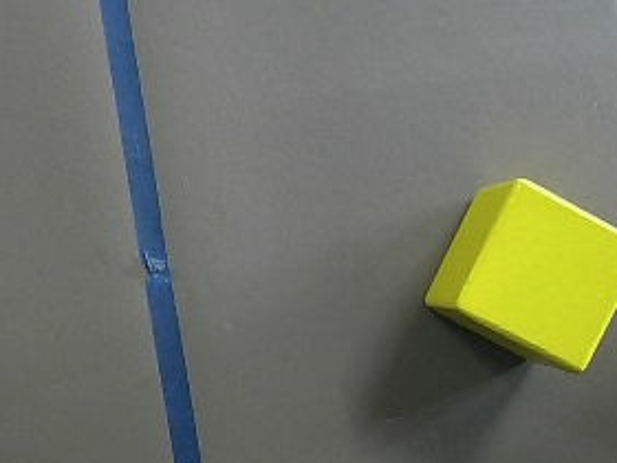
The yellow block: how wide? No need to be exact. approx. 59 millimeters
